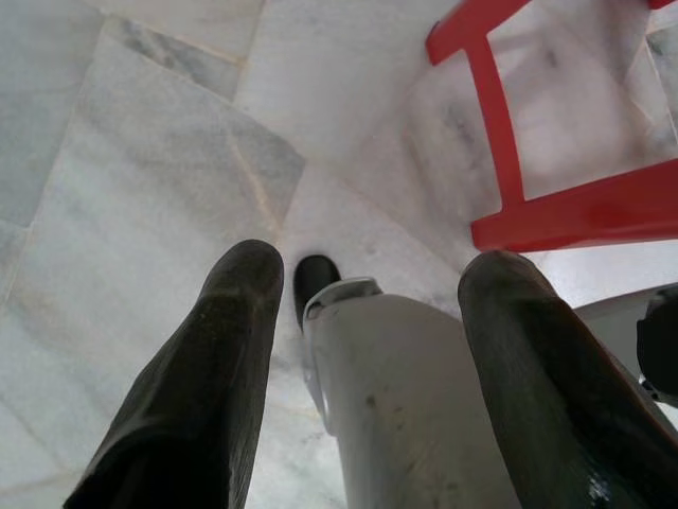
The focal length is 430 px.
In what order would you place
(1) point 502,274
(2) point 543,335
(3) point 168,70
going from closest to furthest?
(2) point 543,335 → (1) point 502,274 → (3) point 168,70

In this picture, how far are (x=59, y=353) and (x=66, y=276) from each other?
0.11 meters

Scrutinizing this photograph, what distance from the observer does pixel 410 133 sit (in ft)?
2.02

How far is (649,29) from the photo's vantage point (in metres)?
0.64

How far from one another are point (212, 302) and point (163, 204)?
1.887 ft

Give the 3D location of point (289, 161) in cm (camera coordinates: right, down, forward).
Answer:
(-7.1, -13.3, 60.3)

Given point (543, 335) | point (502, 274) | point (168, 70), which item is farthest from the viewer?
point (168, 70)

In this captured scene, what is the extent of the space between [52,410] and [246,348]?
708 millimetres

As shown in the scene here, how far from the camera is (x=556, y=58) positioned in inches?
24.42

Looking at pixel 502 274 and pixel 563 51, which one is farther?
pixel 563 51

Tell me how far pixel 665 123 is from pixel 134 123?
785 mm

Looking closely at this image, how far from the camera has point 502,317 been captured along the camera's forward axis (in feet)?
0.26

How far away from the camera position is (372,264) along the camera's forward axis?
0.63 meters

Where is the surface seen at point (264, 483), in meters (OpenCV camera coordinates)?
(-0.113, 0.338, 0.638)

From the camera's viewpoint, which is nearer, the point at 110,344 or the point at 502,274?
the point at 502,274

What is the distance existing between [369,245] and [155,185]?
31.1cm

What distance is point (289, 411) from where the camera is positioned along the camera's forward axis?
0.63 metres

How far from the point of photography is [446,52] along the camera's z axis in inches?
22.20

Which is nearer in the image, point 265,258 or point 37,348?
point 265,258

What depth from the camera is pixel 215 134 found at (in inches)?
23.33

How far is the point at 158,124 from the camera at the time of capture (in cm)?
58.6

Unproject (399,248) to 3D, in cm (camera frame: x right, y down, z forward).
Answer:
(8.7, -1.1, 62.8)

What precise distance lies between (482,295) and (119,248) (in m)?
0.61
